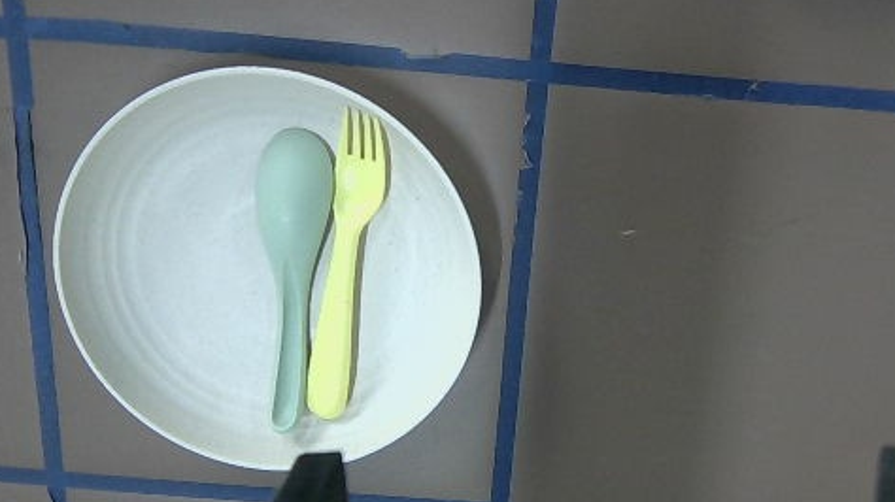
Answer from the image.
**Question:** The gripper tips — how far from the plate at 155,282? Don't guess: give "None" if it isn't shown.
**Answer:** 34.4 centimeters.

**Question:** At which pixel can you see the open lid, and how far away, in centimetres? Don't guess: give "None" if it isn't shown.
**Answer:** None

